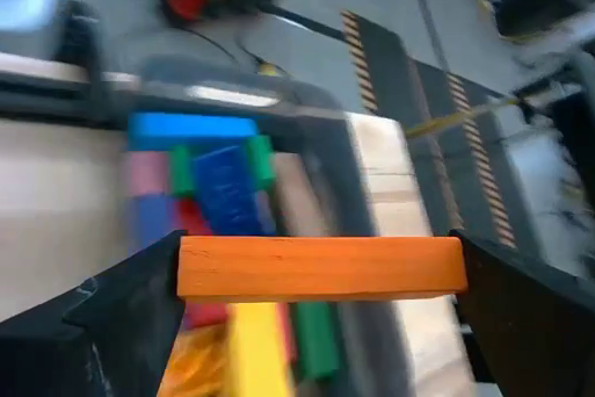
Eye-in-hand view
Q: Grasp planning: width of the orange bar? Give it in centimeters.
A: Something like 1.5 cm.
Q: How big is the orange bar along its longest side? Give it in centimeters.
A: I'd put the orange bar at 7.2 cm.
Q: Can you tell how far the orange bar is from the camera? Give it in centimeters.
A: I'd say 8.9 cm.
